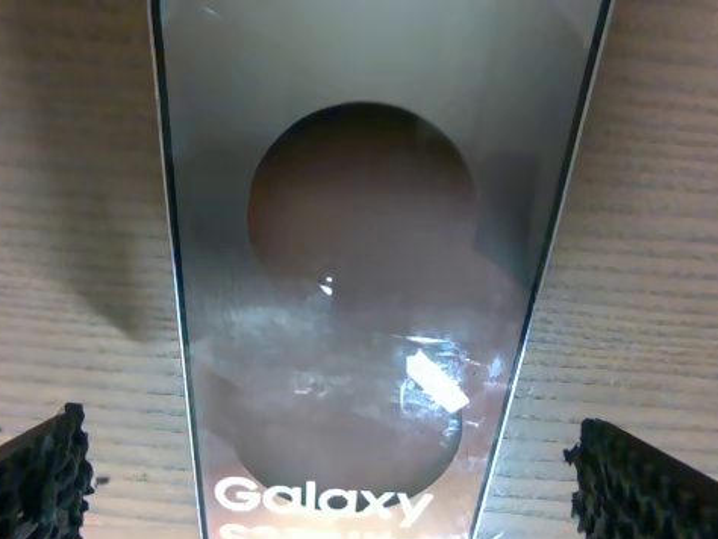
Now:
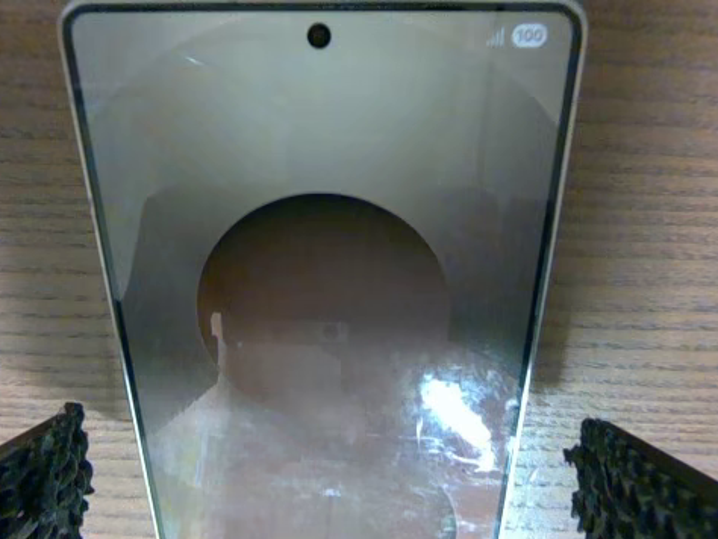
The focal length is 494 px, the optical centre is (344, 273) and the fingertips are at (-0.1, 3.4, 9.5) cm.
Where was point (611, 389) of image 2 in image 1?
[607, 311]
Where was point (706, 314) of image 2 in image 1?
[698, 244]
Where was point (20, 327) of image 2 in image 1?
[70, 225]
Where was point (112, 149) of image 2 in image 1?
[186, 62]
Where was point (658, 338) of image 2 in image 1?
[654, 265]
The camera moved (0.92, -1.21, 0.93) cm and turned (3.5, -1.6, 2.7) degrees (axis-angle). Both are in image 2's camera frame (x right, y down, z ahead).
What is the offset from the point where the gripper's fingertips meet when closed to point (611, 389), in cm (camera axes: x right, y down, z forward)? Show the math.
Same point in image 1: (607, 311)
Lens distortion: small
With the camera's turn undone = (607, 311) rotated by (-3.5, 1.6, -2.7) degrees = (629, 329)
Parallax in y = 329 - 389 = -60 px
Pixels from centre = 329 - 273 = 56 px
Depth = (focal length * move down - pixels from centre * move ahead) / parallax = (494 * (-1.21) - 56 * 0.93) / (-60) = (-597.74 - 52.08) / (-60) = -649.82 / (-60) = 10.8 cm
Right of the camera = (x - centre x) * depth / focal length = (611 - 344) * 10.8 / 494 = 5.8 cm
Down from the camera = (y - centre y) * depth / focal length = (389 - 273) * 10.8 / 494 = 2.5 cm
Offset = (right, down, depth) - fingertips = (5.8, 2.5, 10.8) - (-0.1, 3.4, 9.5) = (5.9, -0.9, 1.3) cm
Would the fingertips close on that exact spot? no
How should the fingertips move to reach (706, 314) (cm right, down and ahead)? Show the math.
Same point in image 1: (698, 244)
Lens distortion: small
With the camera's turn undone = (698, 244) rotated by (-3.5, 1.6, -2.7) degrees = (717, 257)
Parallax in y = 257 - 314 = -57 px
Pixels from centre = 257 - 273 = -16 px
Depth = (focal length * move down - pixels from centre * move ahead) / parallax = (494 * (-1.21) - (-16) * 0.93) / (-57) = (-597.74 - (-14.88)) / (-57) = -582.86 / (-57) = 10.2 cm
Right of the camera = (x - centre x) * depth / focal length = (706 - 344) * 10.2 / 494 = 7.5 cm
Down from the camera = (y - centre y) * depth / focal length = (314 - 273) * 10.2 / 494 = 0.8 cm
Offset = (right, down, depth) - fingertips = (7.5, 0.8, 10.2) - (-0.1, 3.4, 9.5) = (7.6, -2.6, 0.7) cm
Would the fingertips close on that exact spot? no
